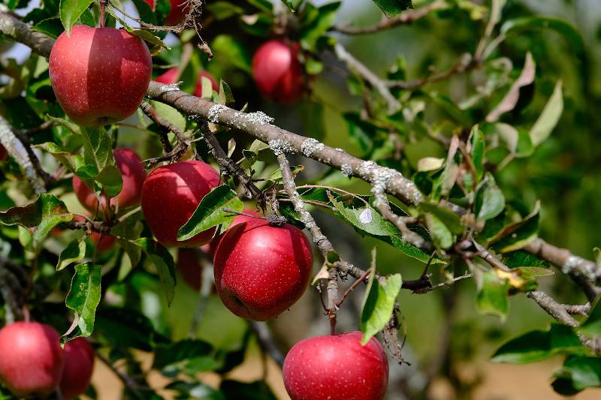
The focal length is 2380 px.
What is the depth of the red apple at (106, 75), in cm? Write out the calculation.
Edge pixels: (48, 73), (151, 73)
Actual span ≈ 7.2 cm
Apparent span = 151 - 48 = 103 px
Depth = focal length × actual span / apparent span = 2380 × 7.2 / 103 = 166.4 cm
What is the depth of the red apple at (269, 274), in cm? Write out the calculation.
Edge pixels: (262, 218), (262, 321)
Actual span ≈ 7.2 cm
Apparent span = 321 - 218 = 103 px
Depth = focal length × actual span / apparent span = 2380 × 7.2 / 103 = 166.4 cm
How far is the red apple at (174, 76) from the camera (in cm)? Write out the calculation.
Edge pixels: (164, 71), (218, 90)
Actual span ≈ 5.0 cm
Apparent span = √((218 - 164)² + (90 - 71)²) = 57 px
Depth = focal length × actual span / apparent span = 2380 × 5.0 / 57 = 208.8 cm
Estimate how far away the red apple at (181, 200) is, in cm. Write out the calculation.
Edge pixels: (180, 161), (180, 246)
Actual span ≈ 6.1 cm
Apparent span = 246 - 161 = 85 px
Depth = focal length × actual span / apparent span = 2380 × 6.1 / 85 = 170.8 cm
